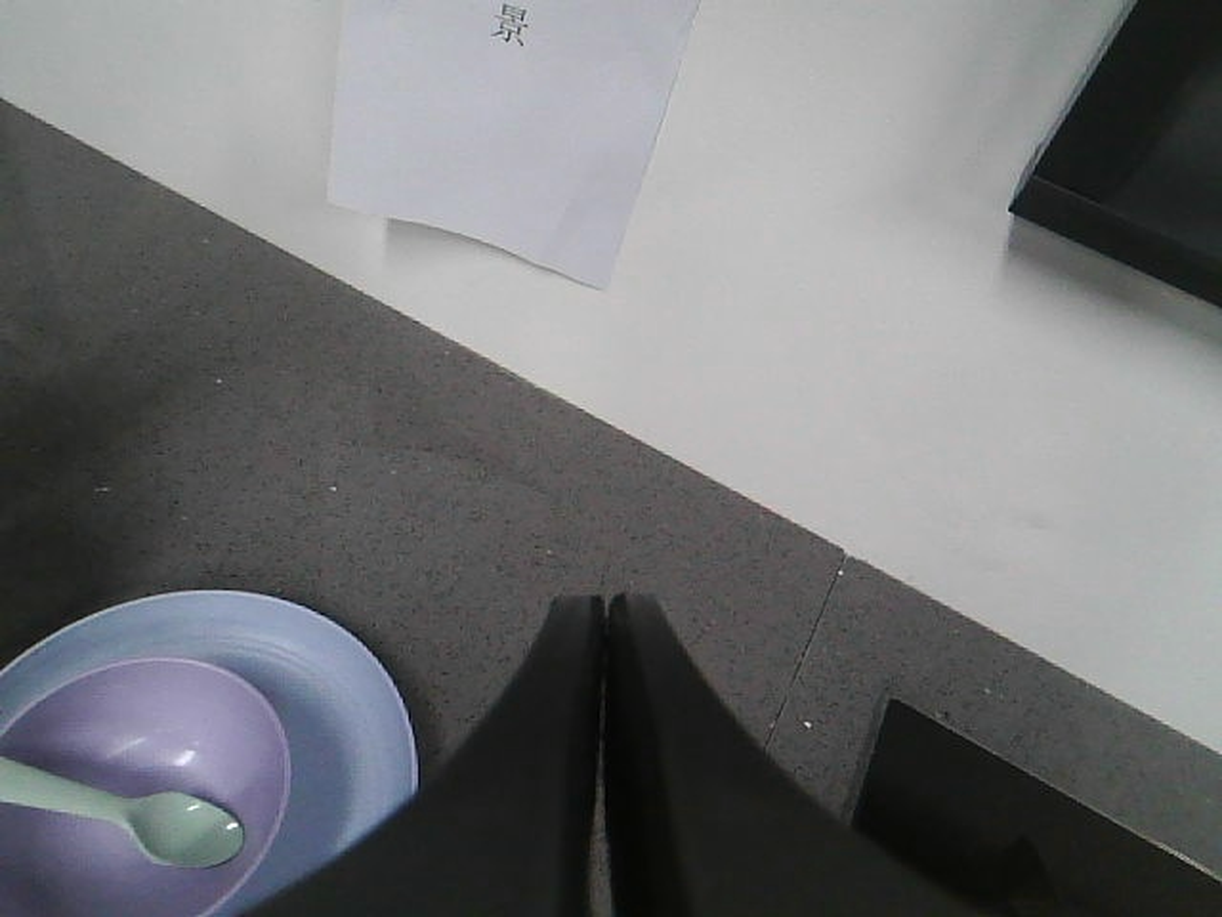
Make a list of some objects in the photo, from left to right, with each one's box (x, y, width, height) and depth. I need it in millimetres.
1. purple bowl: [0, 659, 290, 258]; 496 mm
2. green spoon: [0, 757, 244, 110]; 465 mm
3. blue plate: [0, 590, 418, 327]; 498 mm
4. white paper sheet: [328, 0, 371, 287]; 610 mm
5. black monitor: [853, 701, 369, 216]; 564 mm
6. black monitor: [1010, 0, 212, 304]; 432 mm

